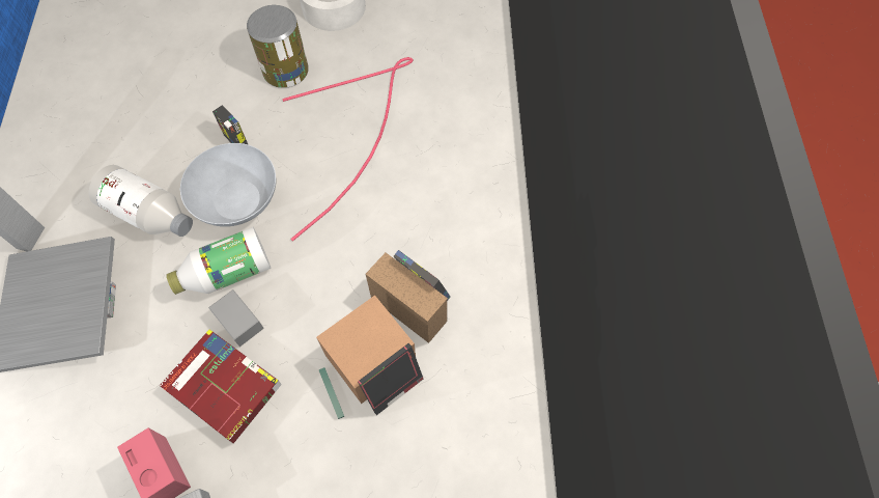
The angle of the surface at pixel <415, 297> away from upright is 90°.
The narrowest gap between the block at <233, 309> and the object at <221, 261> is 0.4 in.
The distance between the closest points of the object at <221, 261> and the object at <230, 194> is 0.4 in.
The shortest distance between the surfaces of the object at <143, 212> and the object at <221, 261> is 1.5 in.
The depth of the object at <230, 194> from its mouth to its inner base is 1.9 in.
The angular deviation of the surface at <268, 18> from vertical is 90°.
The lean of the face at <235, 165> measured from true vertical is 41°.
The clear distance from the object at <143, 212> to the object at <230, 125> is 4.7 in.
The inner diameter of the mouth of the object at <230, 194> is 5.1 in.
